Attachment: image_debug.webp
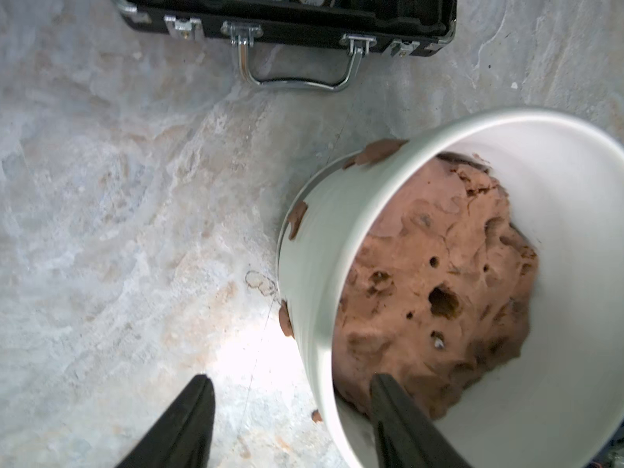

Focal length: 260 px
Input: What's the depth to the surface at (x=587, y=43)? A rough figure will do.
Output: 0.35 m.
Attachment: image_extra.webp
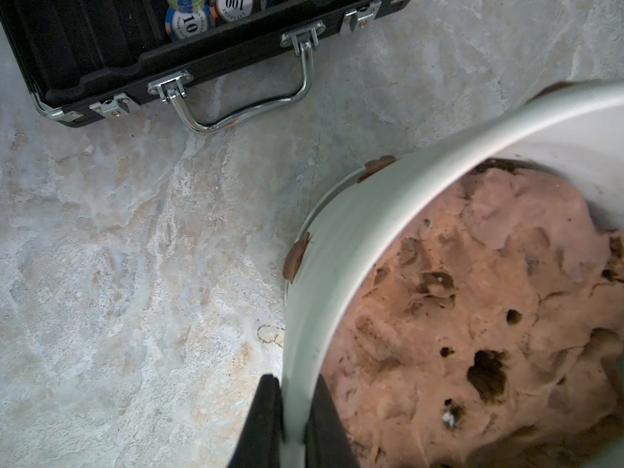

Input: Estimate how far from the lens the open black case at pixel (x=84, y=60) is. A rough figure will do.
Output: 0.19 m.
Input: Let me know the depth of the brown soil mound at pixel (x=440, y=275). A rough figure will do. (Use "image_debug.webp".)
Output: 0.19 m.
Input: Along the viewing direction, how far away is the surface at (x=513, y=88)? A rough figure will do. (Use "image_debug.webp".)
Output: 0.33 m.
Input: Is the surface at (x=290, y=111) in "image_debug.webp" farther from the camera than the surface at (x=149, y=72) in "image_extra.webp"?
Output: Yes.
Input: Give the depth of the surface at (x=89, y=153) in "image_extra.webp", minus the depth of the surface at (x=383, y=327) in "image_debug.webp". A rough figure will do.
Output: 0.03 m.
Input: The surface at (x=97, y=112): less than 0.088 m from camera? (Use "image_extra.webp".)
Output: No.
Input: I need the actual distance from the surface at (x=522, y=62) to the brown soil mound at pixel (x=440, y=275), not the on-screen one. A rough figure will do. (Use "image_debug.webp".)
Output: 0.30 m.
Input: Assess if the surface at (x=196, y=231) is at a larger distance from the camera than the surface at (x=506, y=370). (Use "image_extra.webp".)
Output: Yes.
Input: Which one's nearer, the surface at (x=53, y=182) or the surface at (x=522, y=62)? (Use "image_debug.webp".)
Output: The surface at (x=53, y=182).
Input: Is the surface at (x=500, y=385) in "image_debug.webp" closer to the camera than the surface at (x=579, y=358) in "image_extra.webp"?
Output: No.
